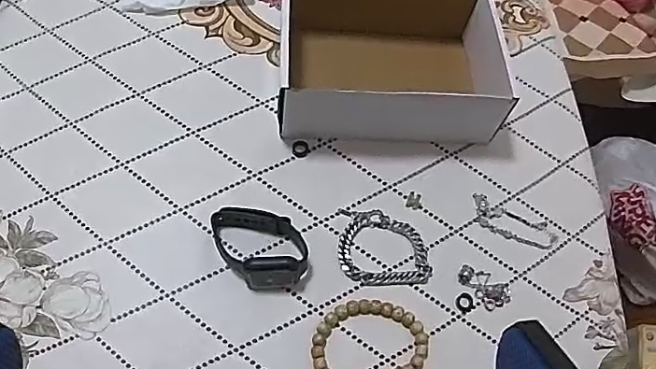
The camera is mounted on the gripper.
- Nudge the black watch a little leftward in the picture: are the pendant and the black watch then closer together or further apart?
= further apart
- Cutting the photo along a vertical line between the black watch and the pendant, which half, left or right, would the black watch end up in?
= left
